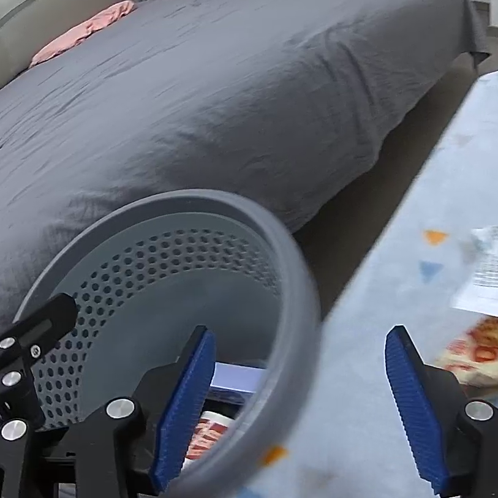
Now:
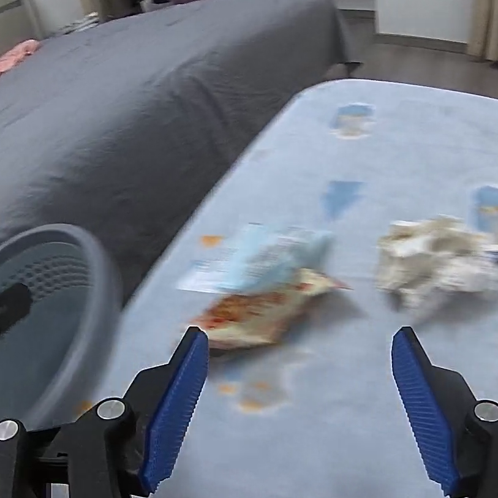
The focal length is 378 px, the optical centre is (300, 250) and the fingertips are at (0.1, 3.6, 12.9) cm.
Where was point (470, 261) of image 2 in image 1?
out of view
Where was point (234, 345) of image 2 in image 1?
out of view
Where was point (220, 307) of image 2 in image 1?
[481, 330]
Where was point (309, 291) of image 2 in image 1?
out of view
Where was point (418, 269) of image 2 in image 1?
out of view
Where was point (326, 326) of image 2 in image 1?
out of view
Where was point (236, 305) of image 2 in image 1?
out of view
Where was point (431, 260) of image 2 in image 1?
out of view
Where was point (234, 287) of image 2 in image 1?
out of view
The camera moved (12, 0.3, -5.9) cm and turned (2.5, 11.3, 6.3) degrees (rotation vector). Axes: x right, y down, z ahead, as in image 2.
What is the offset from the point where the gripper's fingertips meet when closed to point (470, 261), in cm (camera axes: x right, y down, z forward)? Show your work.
Same point in image 1: out of view, so can't triangulate
Depth by eye ≈ 22.8 cm
Right of the camera ≈ 11.1 cm
Down from the camera ≈ 0.7 cm
Offset = (right, down, depth) - fingertips = (11.1, 0.7, 22.8) - (0.1, 3.6, 12.9) = (11.0, -2.9, 9.9) cm
Is that point where the fingertips would close? no
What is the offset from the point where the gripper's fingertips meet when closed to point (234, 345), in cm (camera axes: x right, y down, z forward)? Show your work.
Same point in image 1: out of view, so can't triangulate
Depth by eye ≈ 23.7 cm
Right of the camera ≈ -4.3 cm
Down from the camera ≈ 6.1 cm
Offset = (right, down, depth) - fingertips = (-4.3, 6.1, 23.7) - (0.1, 3.6, 12.9) = (-4.4, 2.5, 10.8) cm
Is that point where the fingertips would close? no
